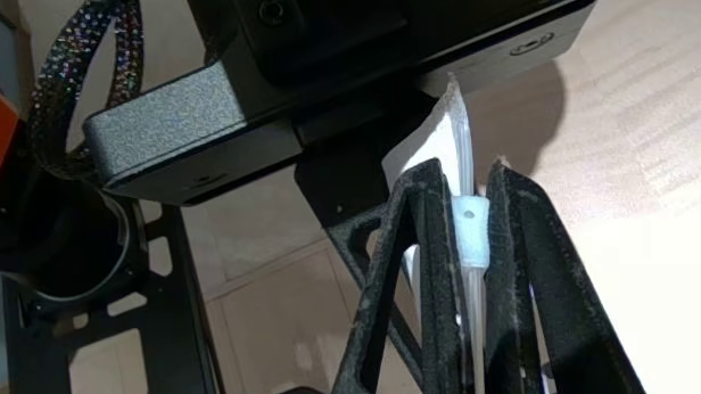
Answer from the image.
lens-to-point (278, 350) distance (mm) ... 1170
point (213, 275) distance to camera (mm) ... 1282
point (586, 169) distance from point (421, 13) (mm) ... 205
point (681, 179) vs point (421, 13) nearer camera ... point (421, 13)
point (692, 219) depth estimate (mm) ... 320
